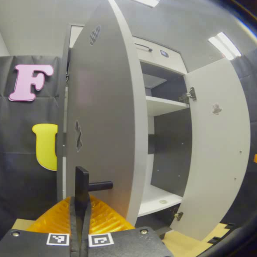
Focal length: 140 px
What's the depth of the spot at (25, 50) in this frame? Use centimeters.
Around 65.7 cm.
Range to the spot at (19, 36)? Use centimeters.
Depth: 52.4 cm.
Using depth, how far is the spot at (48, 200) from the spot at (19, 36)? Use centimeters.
Roughly 107.8 cm in a straight line.
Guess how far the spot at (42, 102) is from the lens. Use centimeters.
29.1 cm or so.
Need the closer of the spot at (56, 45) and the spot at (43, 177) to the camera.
It looks like the spot at (43, 177) is nearer.
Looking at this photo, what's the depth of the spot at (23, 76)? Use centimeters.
26.0 cm, roughly.
